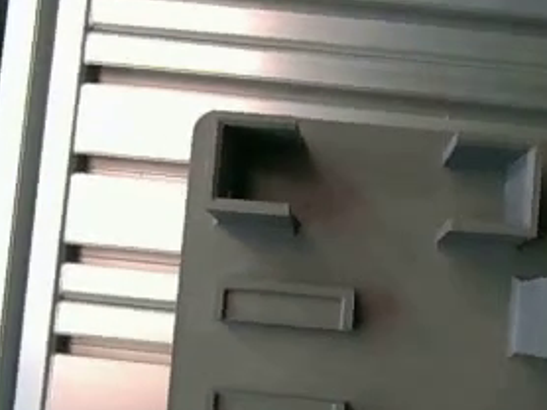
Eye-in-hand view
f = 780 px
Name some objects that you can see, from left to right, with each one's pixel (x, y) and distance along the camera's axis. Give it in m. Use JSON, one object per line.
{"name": "gray plastic block", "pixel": [254, 302], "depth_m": 0.322}
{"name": "gray plastic block", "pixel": [254, 160], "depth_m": 0.332}
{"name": "gray plastic block", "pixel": [516, 170], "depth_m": 0.307}

